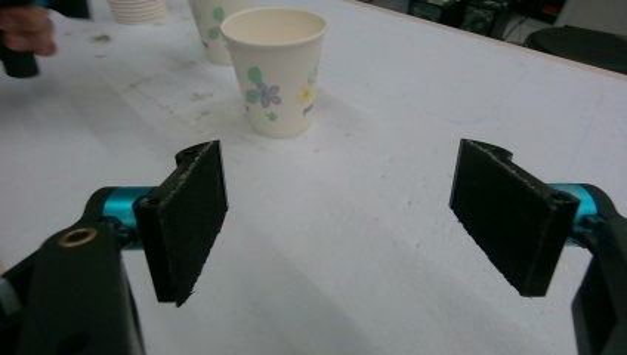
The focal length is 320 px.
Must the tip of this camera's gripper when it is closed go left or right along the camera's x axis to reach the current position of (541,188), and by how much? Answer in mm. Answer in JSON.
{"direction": "right", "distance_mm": 44}

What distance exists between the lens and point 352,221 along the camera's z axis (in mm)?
200

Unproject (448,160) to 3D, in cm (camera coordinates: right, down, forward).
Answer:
(10.2, -1.2, 24.2)

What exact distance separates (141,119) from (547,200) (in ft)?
0.96

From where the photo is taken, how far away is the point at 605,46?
922 mm

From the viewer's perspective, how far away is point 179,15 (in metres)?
0.46

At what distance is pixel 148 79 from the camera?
0.33 m

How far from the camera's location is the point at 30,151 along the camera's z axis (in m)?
0.25

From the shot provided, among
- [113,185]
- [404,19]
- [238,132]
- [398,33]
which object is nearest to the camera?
[113,185]

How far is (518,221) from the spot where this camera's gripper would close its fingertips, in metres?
0.05

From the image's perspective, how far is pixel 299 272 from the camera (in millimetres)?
175

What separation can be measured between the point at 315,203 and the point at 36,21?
258mm

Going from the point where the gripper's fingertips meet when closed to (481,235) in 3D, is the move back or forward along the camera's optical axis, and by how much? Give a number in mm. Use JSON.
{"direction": "back", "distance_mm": 19}

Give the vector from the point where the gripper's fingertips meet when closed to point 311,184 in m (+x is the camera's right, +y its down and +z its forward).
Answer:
(-0.010, -0.002, 0.111)

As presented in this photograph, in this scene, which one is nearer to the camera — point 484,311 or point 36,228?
point 484,311

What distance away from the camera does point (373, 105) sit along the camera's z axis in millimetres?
295

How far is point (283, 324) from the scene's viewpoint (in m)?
0.16

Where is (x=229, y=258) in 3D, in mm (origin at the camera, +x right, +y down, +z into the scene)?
(-47, 46, 181)

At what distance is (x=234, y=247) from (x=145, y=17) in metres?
0.40

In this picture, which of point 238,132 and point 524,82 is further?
point 524,82

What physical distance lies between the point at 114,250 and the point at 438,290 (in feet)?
0.51

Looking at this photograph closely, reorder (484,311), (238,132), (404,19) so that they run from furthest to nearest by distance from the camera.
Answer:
(404,19) → (238,132) → (484,311)

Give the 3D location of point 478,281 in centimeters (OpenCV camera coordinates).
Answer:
(8.9, 5.6, 17.2)

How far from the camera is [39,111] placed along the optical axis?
0.935ft

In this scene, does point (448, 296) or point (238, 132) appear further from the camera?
point (238, 132)

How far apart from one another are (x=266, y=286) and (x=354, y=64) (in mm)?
270

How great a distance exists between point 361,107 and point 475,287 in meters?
0.18
